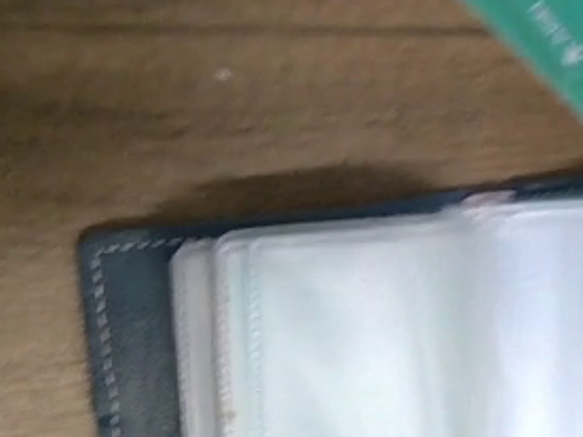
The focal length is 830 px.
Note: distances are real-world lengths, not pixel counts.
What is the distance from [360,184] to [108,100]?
56 millimetres

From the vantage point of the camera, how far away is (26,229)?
0.17 metres

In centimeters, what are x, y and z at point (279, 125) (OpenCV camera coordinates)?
(-0.2, -2.0, 17.9)

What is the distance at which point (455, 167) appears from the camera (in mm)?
192

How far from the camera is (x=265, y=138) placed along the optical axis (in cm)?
17.8

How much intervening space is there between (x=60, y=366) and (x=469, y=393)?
88mm

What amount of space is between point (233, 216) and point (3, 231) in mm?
44

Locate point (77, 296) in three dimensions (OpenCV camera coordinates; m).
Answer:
(-0.042, 0.016, 0.172)

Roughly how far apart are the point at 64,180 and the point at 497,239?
9.4 centimetres

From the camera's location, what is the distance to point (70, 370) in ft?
0.57

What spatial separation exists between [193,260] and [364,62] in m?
0.06

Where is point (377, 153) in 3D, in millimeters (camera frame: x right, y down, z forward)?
(20, -15, 186)

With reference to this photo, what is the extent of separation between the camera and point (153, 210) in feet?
0.57

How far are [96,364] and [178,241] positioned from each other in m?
0.03

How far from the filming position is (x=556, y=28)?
0.19 metres

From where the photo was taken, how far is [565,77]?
194mm

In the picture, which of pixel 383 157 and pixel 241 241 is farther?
pixel 383 157

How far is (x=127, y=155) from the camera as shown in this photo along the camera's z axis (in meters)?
0.17

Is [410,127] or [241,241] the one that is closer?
[241,241]

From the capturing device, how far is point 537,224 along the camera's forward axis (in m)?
0.19
